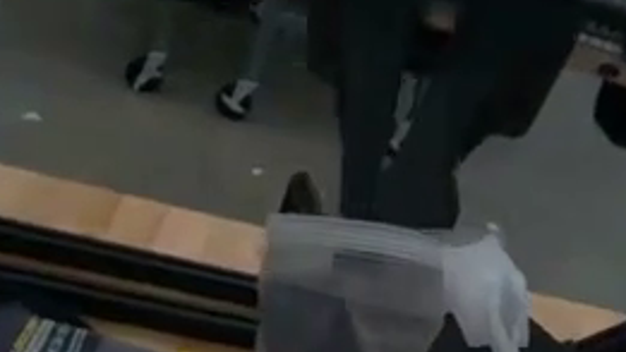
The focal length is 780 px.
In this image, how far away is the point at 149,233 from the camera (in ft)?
2.383

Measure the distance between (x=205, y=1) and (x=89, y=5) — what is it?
3331 millimetres

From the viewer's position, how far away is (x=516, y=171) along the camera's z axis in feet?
10.197

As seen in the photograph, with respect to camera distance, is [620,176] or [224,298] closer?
[224,298]

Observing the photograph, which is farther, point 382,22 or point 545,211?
point 545,211

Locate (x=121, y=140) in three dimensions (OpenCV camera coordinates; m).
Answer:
(-0.571, -0.106, 2.481)

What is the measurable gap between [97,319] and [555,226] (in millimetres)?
2384

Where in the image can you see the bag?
(372, 336)

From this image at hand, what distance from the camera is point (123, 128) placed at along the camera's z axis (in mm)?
2549

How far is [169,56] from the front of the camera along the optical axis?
3154 mm

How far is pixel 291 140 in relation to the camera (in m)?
2.785

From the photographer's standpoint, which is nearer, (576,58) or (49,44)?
(576,58)

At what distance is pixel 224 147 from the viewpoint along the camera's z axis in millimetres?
2605

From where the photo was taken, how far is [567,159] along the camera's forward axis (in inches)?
132.60

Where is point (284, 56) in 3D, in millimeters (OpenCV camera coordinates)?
(-110, -520, 3469)

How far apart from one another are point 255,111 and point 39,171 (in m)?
0.890

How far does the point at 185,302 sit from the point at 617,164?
3239 millimetres

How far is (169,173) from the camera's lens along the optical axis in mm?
2379
